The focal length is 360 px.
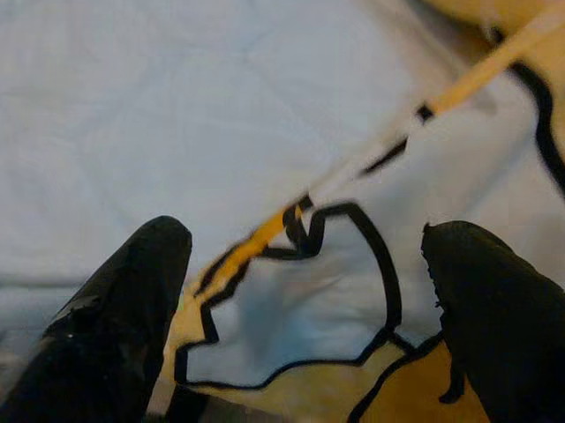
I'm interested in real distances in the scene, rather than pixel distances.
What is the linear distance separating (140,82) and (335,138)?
120mm

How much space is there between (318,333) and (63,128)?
0.590 feet

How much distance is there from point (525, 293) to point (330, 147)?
4.91 inches

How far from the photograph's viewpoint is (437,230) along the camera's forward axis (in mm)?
98

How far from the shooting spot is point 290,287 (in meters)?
0.153

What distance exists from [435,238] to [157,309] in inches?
2.85

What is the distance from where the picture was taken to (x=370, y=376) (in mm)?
172

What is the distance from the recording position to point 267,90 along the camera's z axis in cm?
19.9

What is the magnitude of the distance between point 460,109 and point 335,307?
9.2cm

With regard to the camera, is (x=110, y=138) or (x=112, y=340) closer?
(x=112, y=340)

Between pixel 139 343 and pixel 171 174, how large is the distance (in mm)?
132

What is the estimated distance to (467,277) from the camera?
0.272ft

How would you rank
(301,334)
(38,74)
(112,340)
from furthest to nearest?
(38,74) > (301,334) > (112,340)

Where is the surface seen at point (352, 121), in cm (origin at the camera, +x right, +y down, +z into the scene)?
(3.6, -4.5, 18.7)

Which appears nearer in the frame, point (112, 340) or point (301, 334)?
point (112, 340)

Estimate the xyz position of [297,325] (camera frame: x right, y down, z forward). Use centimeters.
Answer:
(0.7, 5.3, 16.2)

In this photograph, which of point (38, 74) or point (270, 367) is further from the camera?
point (38, 74)

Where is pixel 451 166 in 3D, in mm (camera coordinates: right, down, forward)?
(59, -15, 125)

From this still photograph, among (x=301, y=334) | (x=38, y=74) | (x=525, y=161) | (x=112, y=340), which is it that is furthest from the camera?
(x=38, y=74)

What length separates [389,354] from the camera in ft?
0.546

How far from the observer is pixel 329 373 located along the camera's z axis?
0.576 ft

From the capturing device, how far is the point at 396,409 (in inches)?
6.85

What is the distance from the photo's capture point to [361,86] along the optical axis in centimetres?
19.3
